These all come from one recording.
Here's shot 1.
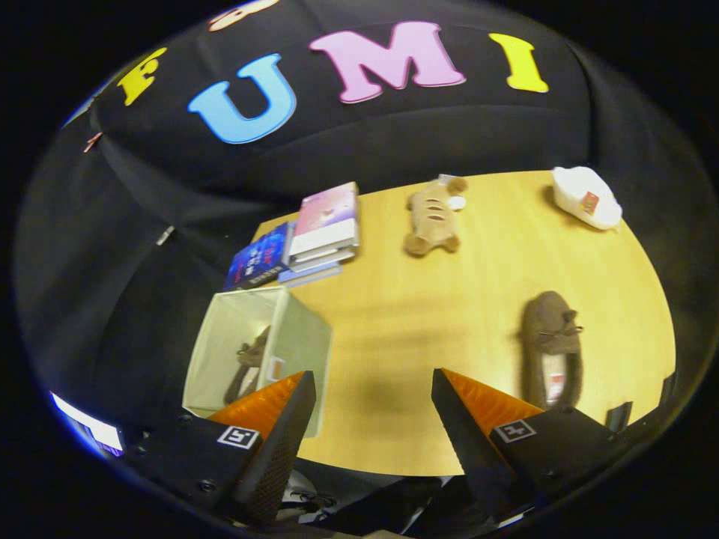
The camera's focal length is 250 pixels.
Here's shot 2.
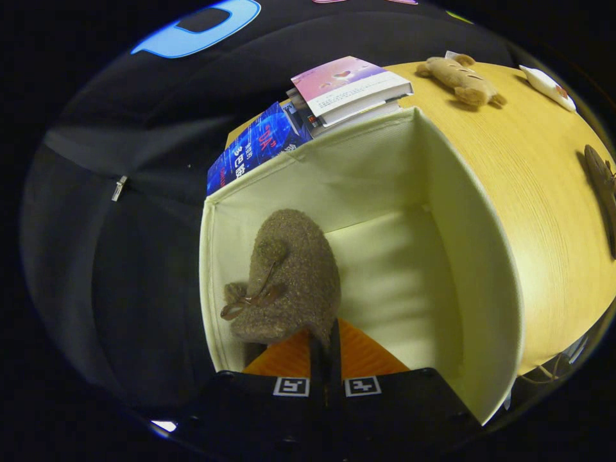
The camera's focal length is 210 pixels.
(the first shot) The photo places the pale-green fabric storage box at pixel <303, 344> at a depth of 37.1 centimetres.
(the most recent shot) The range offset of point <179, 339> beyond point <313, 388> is 51.5 centimetres.
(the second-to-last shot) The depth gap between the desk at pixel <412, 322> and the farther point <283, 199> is 44.7 centimetres.
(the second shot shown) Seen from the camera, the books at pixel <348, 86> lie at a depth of 25.8 centimetres.
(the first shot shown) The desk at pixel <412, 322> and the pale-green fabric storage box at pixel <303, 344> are 19.5 centimetres apart.
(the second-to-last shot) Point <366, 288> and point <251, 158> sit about 64.0 centimetres from each other.
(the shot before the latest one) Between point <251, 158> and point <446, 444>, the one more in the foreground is point <446, 444>.
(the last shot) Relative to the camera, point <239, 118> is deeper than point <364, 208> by 37.6 centimetres.
